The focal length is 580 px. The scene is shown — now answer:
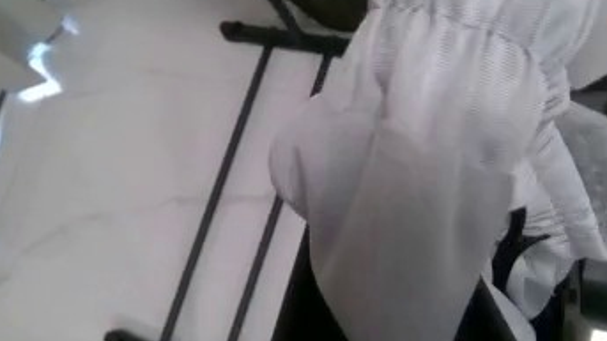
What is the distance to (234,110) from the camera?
1.270m

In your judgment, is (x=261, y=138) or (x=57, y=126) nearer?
(x=261, y=138)

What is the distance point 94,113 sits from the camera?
4.558 ft

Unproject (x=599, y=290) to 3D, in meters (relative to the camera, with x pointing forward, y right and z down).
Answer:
(0.362, 0.193, 0.079)

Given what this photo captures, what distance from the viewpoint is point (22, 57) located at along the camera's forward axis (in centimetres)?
142.5

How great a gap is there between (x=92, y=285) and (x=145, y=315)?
0.153 metres

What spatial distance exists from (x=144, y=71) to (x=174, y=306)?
56.8cm

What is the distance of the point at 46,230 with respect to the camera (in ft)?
4.368

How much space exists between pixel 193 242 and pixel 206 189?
0.383 feet

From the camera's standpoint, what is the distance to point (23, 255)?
4.356 ft

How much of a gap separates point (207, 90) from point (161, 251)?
373mm

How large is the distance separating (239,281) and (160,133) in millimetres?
405

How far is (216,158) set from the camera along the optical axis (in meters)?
1.251

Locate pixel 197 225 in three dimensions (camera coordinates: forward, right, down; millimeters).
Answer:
(1217, -223, 118)

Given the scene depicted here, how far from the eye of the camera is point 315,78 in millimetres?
1221

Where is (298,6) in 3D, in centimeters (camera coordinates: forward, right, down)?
(117.9, -0.8, -33.3)

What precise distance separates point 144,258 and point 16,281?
0.330 m

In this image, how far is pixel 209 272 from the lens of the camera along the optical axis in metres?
1.173

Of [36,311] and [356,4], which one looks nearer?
[356,4]

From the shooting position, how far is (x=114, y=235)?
1.275 meters

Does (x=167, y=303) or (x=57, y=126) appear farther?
(x=57, y=126)
